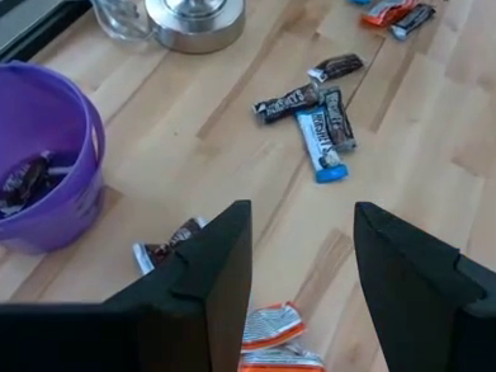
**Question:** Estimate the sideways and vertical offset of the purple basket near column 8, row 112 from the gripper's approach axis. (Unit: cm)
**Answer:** Left: 25.1 centimetres and down: 4.3 centimetres

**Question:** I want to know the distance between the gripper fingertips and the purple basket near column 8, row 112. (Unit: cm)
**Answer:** Approx. 36.9 centimetres

